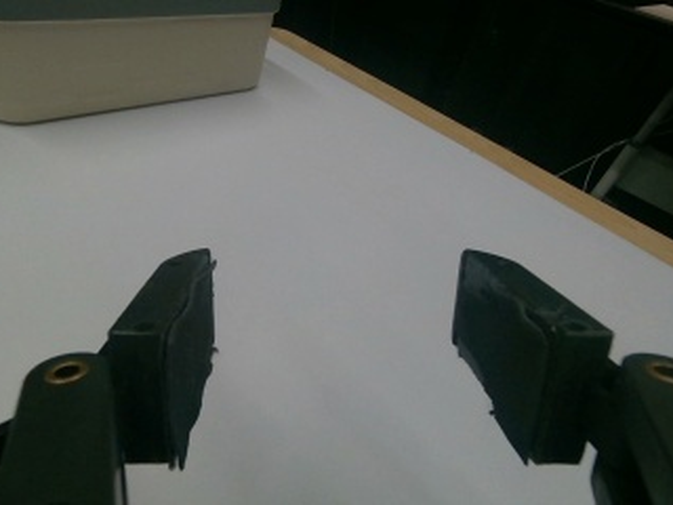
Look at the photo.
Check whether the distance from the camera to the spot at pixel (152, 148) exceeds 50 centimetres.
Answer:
no
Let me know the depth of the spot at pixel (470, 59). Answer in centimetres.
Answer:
150.9
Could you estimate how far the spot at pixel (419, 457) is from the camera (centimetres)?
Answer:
19.8
